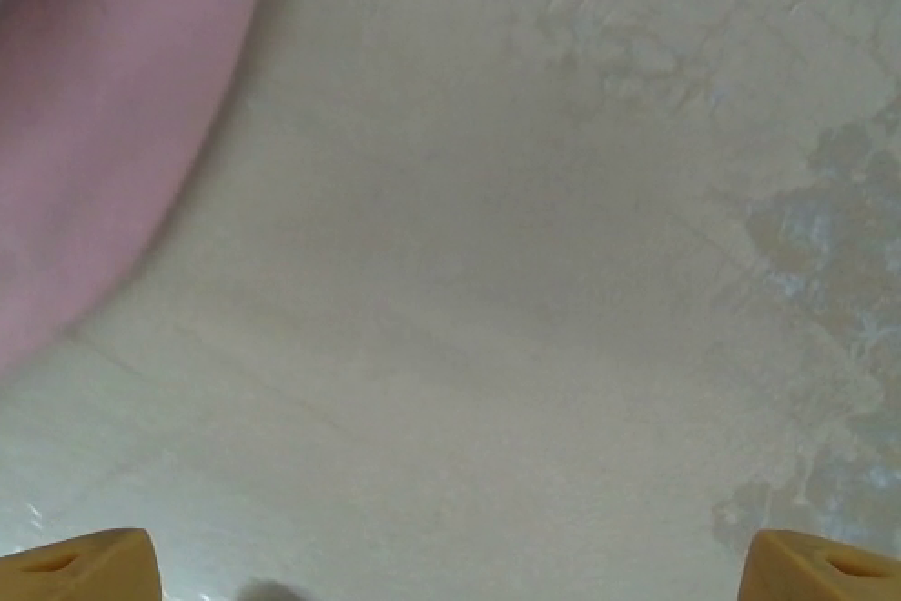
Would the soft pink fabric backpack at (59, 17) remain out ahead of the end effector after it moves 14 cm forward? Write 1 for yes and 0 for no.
0

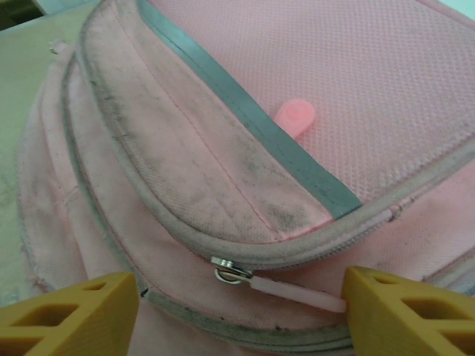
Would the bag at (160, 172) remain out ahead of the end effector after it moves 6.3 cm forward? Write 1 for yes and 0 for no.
0

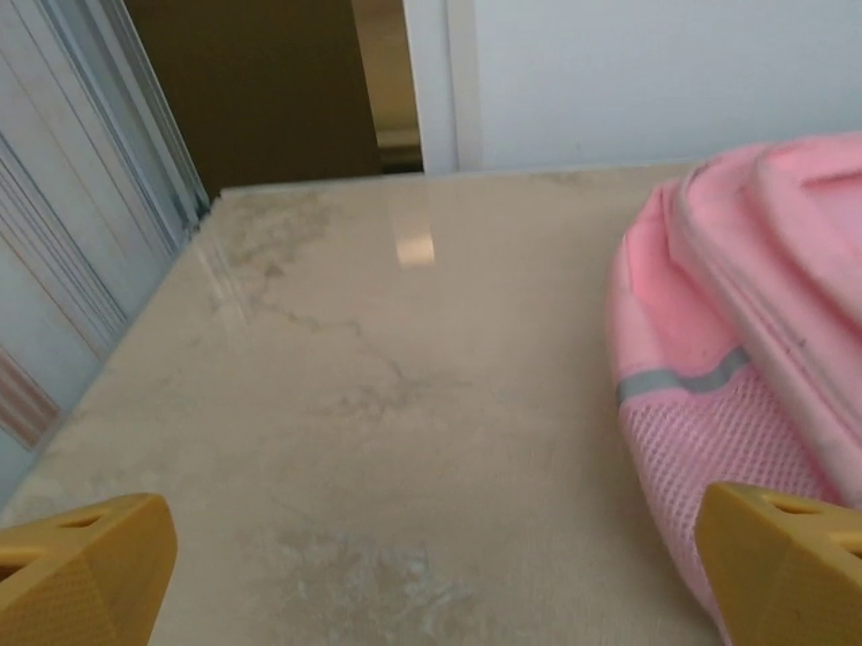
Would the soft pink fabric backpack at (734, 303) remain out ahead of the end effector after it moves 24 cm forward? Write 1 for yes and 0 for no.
0

